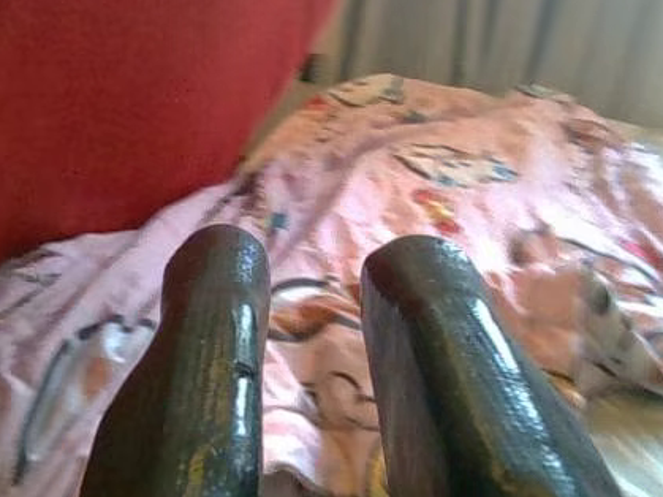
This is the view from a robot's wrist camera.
Determine whether the spot at (x=276, y=341) is positioned farther from the camera than the spot at (x=323, y=121). No.
What depth would a depth sensor at the camera report for the spot at (x=56, y=94), in cm? 43.8 centimetres.
Estimate the camera's range to the spot at (x=535, y=166). In cm, please. 109.7 centimetres.
Work out how far the spot at (x=611, y=396) is from the camera's viewpoint. In cm, please. 62.6 centimetres.
need distance the spot at (x=255, y=2) to the spot at (x=535, y=166)
In cm, please. 64.2 centimetres.
So how far away from us is the spot at (x=255, y=2) in this picture, in cm? 61.7 centimetres.
Estimate the distance that separates the spot at (x=276, y=341) and the spot at (x=611, y=396). In cm, please. 33.9 centimetres.
how far away is the spot at (x=530, y=114) from the camera in this shot
In cm, please. 125.0 centimetres.
